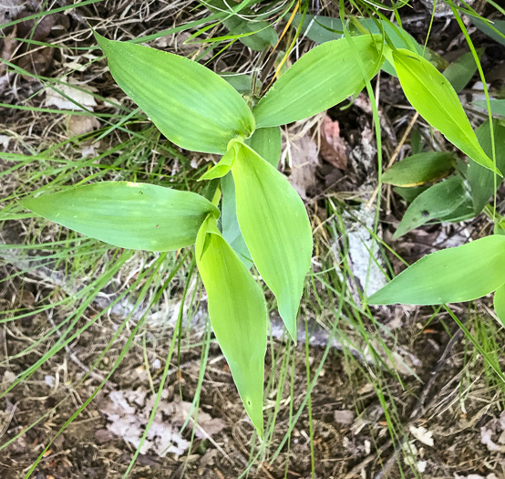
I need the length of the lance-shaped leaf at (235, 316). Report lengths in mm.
89 millimetres.
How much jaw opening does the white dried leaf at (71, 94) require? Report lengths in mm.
14 millimetres.
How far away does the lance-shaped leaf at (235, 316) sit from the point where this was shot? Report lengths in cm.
26.0 centimetres.
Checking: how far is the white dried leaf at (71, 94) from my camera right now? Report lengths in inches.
15.5 inches.
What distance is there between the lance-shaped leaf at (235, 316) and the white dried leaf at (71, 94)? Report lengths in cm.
20.4 centimetres.
